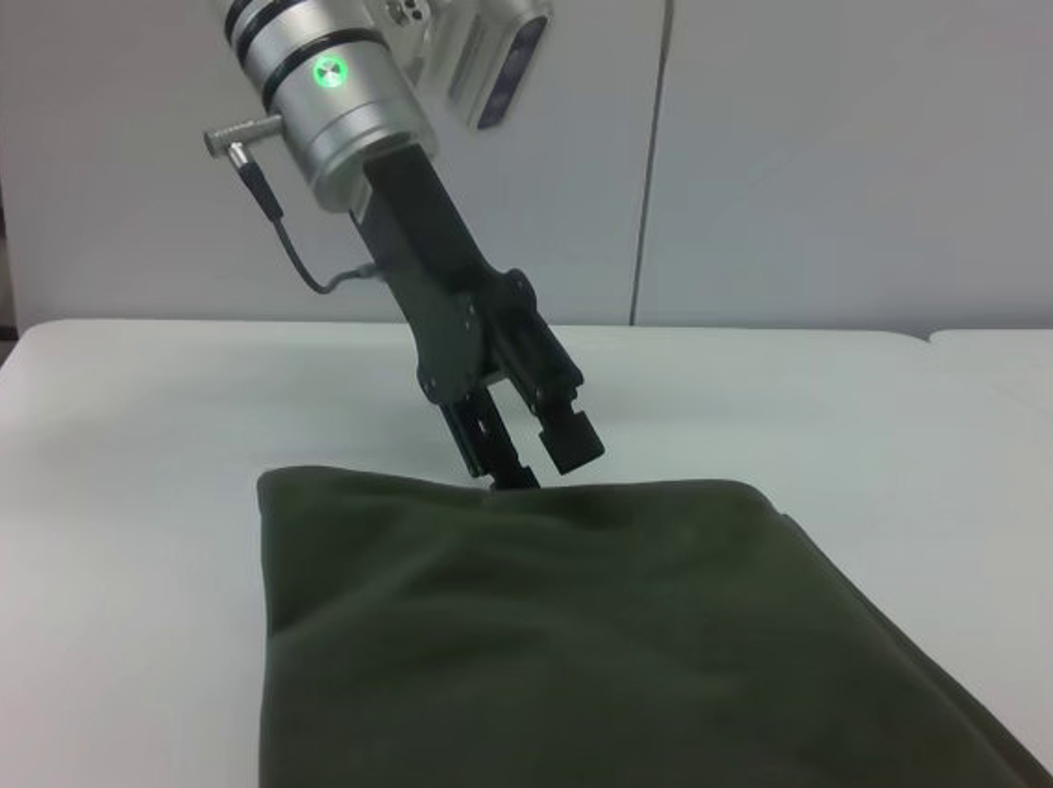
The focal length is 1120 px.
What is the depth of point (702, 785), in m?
0.330
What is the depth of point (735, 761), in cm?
34.1
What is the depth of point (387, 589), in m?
0.415
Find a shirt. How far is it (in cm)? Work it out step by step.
Location: (585, 687)
Opposite edges: (265, 677), (950, 677)
Apparent size = 950 − 265 = 685 px
Real size ≈ 23.9 cm
Distance from the camera = focal length × real size ÷ apparent size = 1120 × 23.9 ÷ 685 = 39.1 cm
